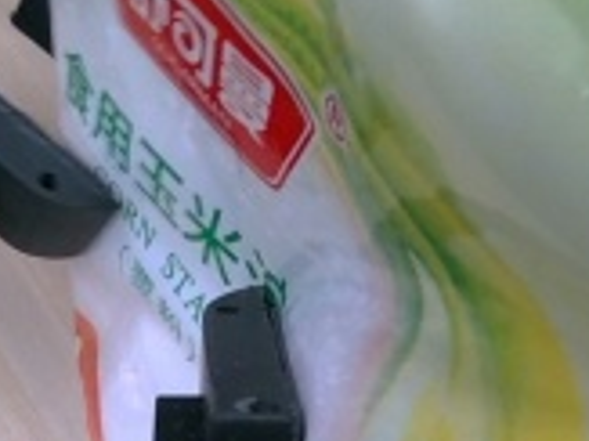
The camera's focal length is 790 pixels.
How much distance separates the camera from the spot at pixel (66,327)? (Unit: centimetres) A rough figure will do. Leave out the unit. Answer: 22
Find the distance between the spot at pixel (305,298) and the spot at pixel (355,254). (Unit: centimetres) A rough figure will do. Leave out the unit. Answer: 1
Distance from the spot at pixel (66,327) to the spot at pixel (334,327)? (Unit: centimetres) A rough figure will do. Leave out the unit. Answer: 16
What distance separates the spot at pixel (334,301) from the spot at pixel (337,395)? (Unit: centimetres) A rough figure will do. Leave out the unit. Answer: 1
